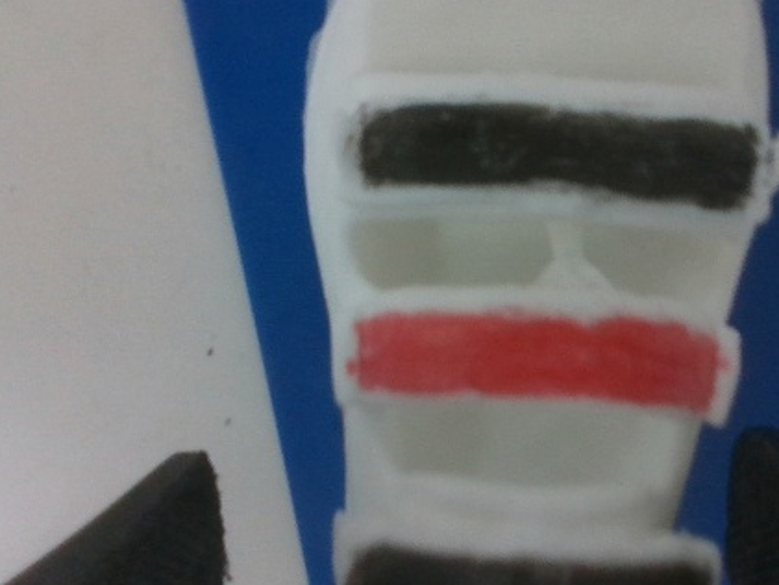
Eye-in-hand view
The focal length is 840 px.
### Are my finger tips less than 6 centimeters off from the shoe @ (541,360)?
Yes.

